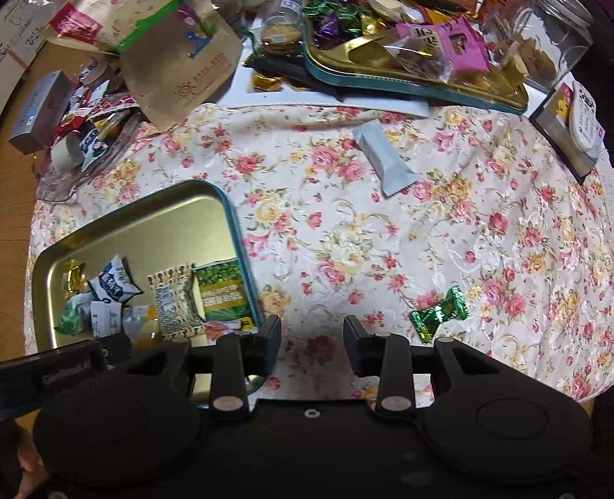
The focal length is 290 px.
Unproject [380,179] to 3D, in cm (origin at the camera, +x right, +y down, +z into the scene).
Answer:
(6.7, -7.2, 27.5)

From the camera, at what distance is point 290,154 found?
0.28 metres

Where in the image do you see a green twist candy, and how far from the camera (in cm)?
(439, 313), 23.6 cm

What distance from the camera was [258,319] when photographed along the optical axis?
22.7cm

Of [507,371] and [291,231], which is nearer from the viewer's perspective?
[507,371]

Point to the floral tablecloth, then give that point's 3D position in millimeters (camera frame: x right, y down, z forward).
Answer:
(383, 238), at (66, -13, 264)

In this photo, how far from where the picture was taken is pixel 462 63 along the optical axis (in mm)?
238

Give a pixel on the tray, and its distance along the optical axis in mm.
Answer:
(161,222), 271 mm

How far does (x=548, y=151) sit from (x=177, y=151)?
18.53 inches

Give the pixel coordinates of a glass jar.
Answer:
(553, 42)

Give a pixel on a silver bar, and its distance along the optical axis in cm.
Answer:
(385, 161), 25.6 cm

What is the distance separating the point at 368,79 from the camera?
0.795 feet

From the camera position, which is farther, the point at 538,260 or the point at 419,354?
the point at 538,260

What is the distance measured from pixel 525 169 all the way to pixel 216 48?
15.57 inches

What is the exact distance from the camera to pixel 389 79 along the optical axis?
9.57 inches

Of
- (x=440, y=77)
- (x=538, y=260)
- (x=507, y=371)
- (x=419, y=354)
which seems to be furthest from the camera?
(x=538, y=260)

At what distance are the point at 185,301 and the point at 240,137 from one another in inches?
6.86

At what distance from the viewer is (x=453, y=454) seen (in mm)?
37

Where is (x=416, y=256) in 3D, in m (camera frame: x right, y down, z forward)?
(0.098, 0.005, 0.260)

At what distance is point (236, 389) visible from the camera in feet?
0.20

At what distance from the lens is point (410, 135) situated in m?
0.28

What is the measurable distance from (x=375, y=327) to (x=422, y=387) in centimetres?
7.8
